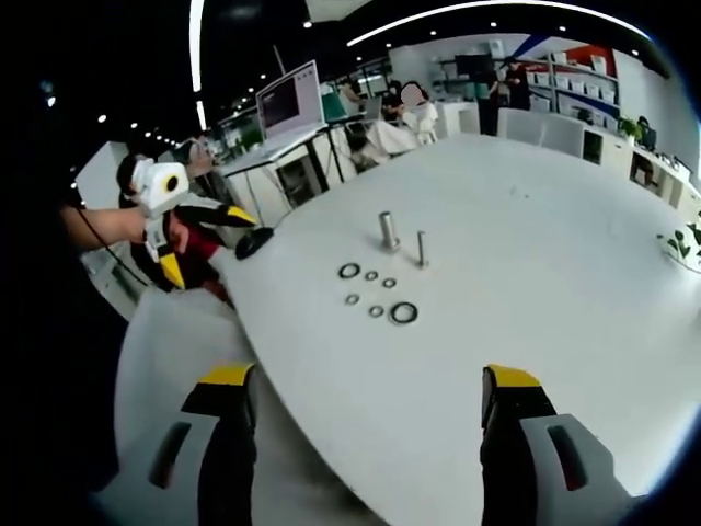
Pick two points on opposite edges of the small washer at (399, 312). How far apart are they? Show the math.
True size ≈ 3.4 cm
Endpoints: (390, 312), (417, 312)
Size in pixels = 417 - 390 = 27 px
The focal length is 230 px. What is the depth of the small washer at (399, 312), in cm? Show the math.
Distance from the camera = focal length × true size / size in pixels = 230 × 3.4 / 27 = 29.0 cm
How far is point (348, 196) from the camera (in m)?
0.58
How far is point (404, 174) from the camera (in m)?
0.62
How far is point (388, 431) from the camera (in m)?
0.18
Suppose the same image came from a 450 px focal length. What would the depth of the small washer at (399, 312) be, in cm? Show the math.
Distance from the camera = focal length × true size / size in pixels = 450 × 3.4 / 27 = 56.7 cm
